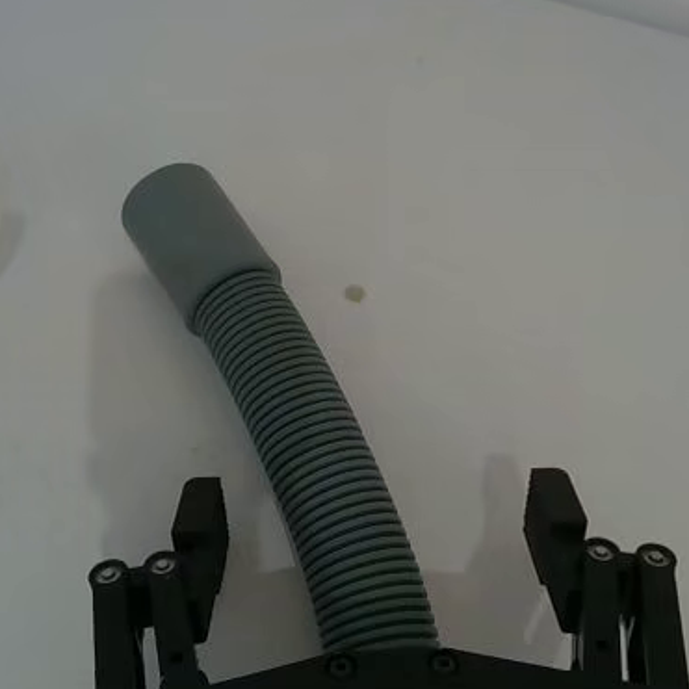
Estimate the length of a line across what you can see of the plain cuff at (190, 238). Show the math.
Physical size ≈ 2.6 cm
Edge pixels: (151, 266), (235, 208)
Size in the image = √((235 − 151)² + (266 − 208)²) = 102 px
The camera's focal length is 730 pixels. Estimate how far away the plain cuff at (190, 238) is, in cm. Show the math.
Depth = focal length × physical size ÷ size in the image = 730 × 2.6 ÷ 102 = 18.6 cm
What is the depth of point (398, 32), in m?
0.241
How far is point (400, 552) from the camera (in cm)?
15.0
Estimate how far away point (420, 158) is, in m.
0.219
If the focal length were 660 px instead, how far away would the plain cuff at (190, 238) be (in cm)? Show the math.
Depth = focal length × physical size ÷ size in the image = 660 × 2.6 ÷ 102 = 16.8 cm
